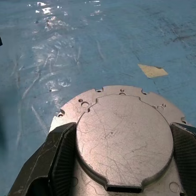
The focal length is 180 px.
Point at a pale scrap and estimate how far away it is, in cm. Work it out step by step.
Position in the image: (151, 70)
Endpoints: (142, 70), (167, 74)
Size in pixels = √((167 − 142)² + (74 − 70)²) = 25 px
Physical size ≈ 3.0 cm
Depth = focal length × physical size / size in pixels = 180 × 3.0 / 25 = 21.6 cm
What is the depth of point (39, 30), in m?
0.299
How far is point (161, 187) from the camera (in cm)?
8.4
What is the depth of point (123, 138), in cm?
9.5
